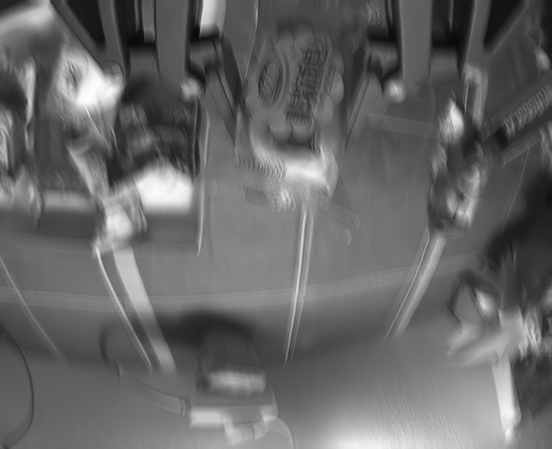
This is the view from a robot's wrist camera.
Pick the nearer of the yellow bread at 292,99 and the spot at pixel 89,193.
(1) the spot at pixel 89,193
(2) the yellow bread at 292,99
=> (2)
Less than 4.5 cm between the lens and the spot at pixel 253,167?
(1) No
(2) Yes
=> (1)
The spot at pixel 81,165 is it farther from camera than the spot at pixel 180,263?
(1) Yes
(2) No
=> (2)
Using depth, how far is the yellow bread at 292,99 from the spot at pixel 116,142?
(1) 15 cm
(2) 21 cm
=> (1)
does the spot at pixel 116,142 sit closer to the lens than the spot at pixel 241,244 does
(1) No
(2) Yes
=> (2)
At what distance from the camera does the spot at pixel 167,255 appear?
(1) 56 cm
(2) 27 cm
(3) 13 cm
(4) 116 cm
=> (2)
